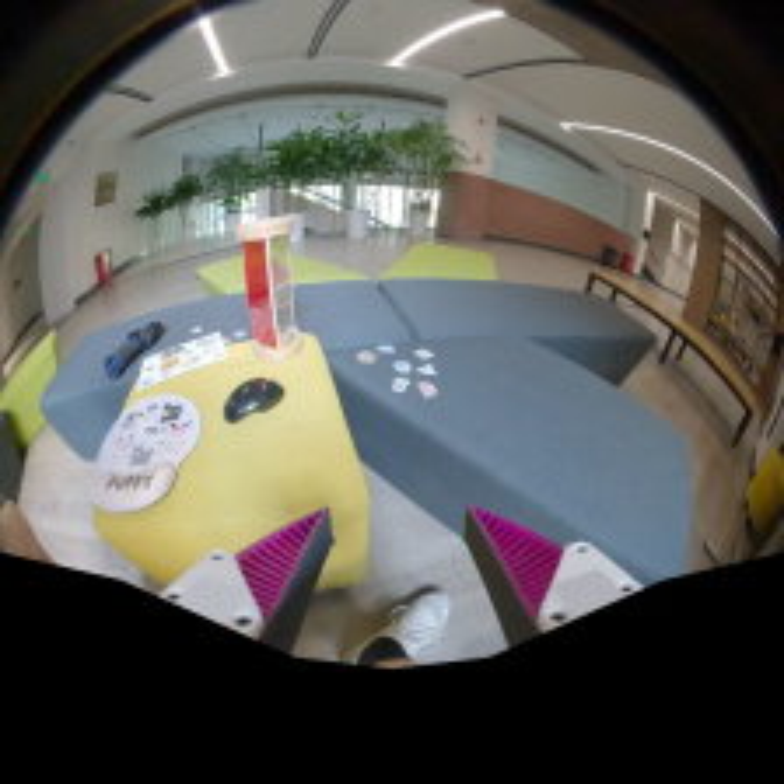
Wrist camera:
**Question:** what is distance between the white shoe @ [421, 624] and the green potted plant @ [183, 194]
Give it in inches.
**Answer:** 281.4 inches

